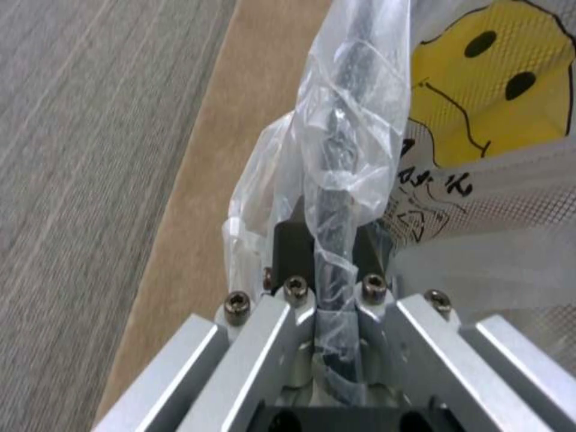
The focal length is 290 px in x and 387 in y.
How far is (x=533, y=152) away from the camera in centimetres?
17.5

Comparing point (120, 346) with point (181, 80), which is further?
point (181, 80)

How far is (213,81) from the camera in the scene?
558 mm

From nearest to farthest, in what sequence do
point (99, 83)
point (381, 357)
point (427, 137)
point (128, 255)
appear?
point (381, 357) → point (427, 137) → point (128, 255) → point (99, 83)

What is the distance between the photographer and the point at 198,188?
0.47m

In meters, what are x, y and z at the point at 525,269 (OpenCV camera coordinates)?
(0.169, 0.027, 0.206)

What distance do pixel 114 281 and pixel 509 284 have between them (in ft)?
1.47

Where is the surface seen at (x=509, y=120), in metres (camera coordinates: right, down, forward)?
(0.135, -0.045, 0.175)

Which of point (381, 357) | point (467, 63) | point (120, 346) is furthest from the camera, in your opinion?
point (120, 346)

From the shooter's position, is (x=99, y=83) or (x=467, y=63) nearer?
(x=467, y=63)

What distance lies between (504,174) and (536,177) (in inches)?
0.65

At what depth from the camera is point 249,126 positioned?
1.726 feet

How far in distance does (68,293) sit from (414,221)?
0.44 m

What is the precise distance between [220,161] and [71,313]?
265 mm

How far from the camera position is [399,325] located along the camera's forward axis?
0.09 meters

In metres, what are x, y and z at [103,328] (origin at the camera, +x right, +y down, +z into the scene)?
(-0.241, 0.108, 0.381)

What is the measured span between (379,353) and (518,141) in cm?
15.4

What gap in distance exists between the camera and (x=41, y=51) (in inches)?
21.15

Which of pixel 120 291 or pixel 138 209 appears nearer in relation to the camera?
pixel 120 291

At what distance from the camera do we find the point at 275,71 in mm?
587

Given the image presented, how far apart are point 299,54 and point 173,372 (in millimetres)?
617

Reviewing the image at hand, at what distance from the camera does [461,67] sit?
0.17 m

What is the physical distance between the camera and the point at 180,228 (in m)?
0.44
